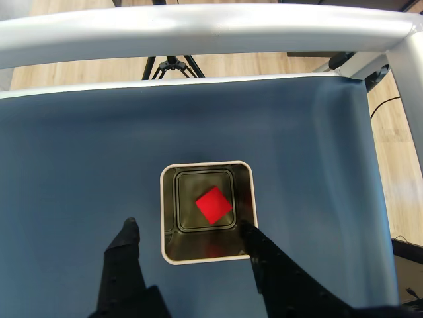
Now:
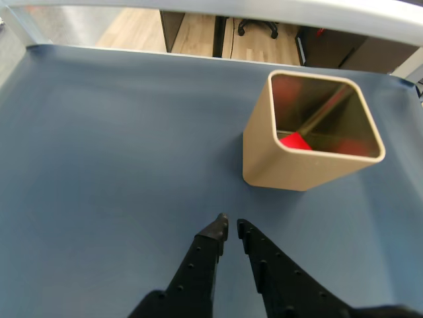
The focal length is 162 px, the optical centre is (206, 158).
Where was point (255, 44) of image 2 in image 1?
out of view
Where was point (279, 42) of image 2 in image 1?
out of view
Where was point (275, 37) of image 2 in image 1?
out of view
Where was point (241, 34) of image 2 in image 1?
out of view
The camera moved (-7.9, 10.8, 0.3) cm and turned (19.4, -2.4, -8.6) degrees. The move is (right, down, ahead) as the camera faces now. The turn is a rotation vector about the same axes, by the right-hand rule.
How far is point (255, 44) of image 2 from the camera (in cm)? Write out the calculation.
Match in image 1: out of view, so can't triangulate
Estimated depth ≈ 113.5 cm
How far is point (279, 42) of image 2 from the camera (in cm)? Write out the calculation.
Match in image 1: out of view, so can't triangulate
Estimated depth ≈ 115.8 cm
